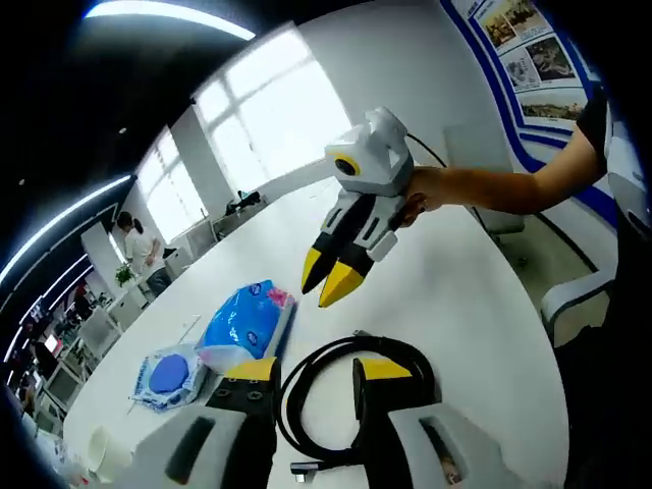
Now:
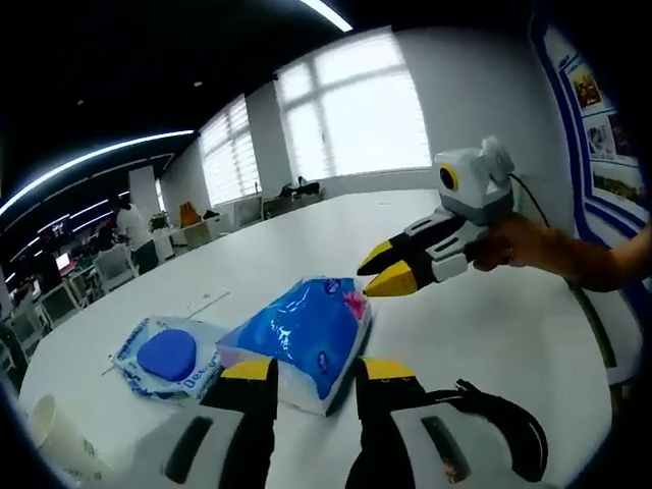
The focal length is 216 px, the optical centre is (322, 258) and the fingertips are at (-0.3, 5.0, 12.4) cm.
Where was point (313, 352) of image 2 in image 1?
[244, 333]
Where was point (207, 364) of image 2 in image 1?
[195, 368]
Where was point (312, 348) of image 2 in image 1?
[246, 331]
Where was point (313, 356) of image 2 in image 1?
[243, 335]
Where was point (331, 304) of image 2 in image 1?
[258, 301]
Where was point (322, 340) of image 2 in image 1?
[252, 325]
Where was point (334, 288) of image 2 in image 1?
[257, 290]
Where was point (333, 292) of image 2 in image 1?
[258, 293]
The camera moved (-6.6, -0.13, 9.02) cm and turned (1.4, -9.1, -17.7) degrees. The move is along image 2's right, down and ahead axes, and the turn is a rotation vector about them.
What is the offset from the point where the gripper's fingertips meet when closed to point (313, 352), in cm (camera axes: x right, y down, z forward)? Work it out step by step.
In image 1: (244, 333)
Lens distortion: too large to triangulate
Depth by eye ≈ 14.3 cm
Right of the camera ≈ -0.6 cm
Down from the camera ≈ 6.7 cm
Offset = (right, down, depth) - fingertips = (-0.6, 6.7, 14.3) - (-0.3, 5.0, 12.4) = (-0.3, 1.7, 1.9) cm
Between the fingers? no
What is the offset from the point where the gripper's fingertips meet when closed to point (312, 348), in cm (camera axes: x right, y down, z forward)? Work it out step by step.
In image 1: (246, 331)
Lens distortion: too large to triangulate
Depth by eye ≈ 14.5 cm
Right of the camera ≈ -0.8 cm
Down from the camera ≈ 6.5 cm
Offset = (right, down, depth) - fingertips = (-0.8, 6.5, 14.5) - (-0.3, 5.0, 12.4) = (-0.5, 1.5, 2.1) cm
Between the fingers? no
